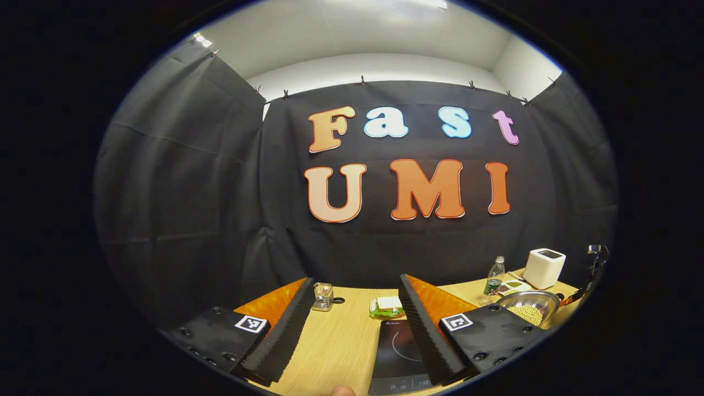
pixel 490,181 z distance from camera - 68.9cm
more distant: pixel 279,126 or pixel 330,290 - Pixel 279,126
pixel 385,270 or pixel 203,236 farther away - Pixel 385,270
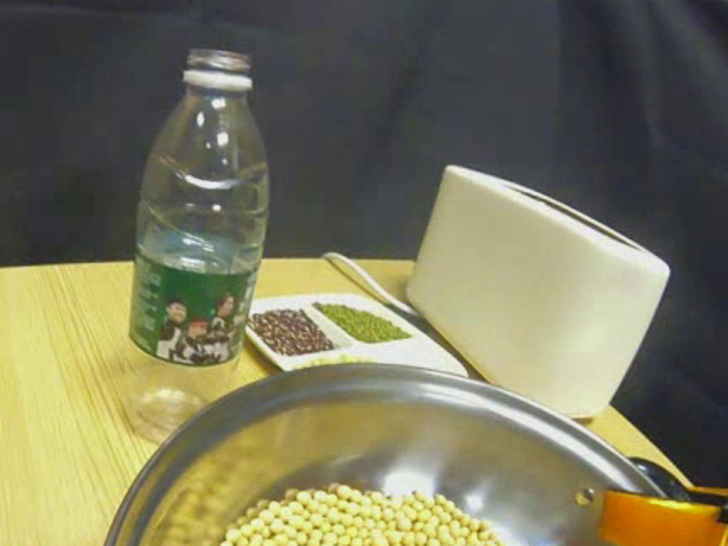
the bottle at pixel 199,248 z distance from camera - 21.8cm
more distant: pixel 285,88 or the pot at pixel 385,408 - Pixel 285,88
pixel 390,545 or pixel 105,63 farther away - Pixel 105,63
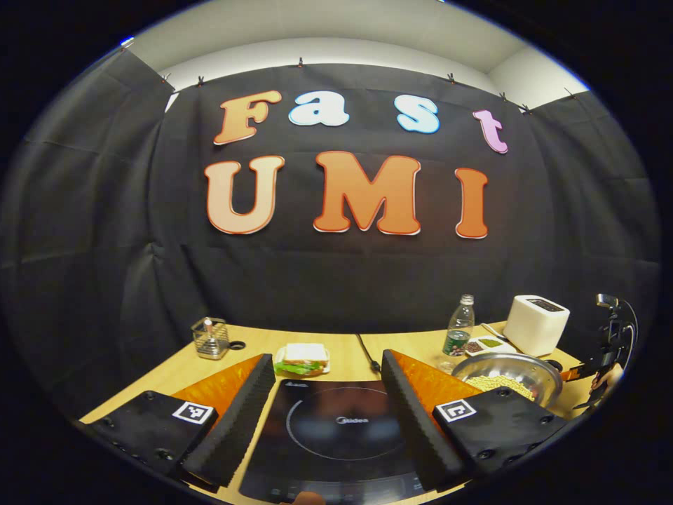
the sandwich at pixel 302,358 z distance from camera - 46.4cm
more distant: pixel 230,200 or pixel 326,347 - Pixel 230,200
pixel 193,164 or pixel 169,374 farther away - Pixel 193,164
